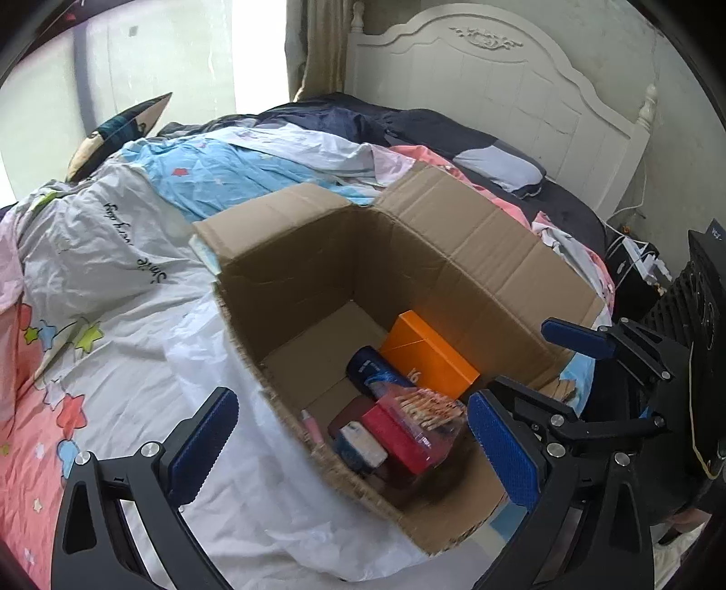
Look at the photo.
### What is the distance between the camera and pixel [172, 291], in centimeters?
~38.0 cm

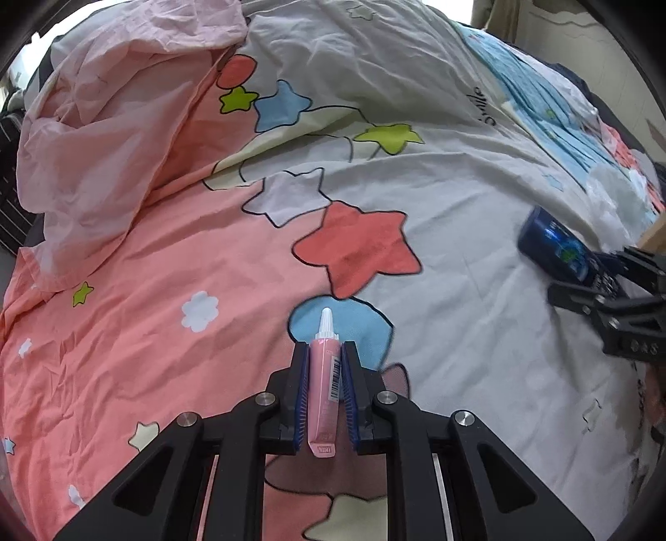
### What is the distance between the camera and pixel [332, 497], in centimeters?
~10.1 cm

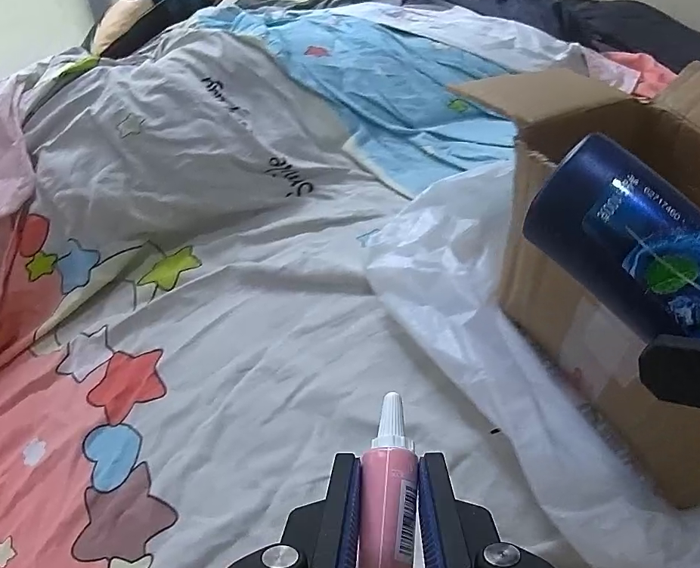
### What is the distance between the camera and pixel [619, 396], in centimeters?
~25.2 cm

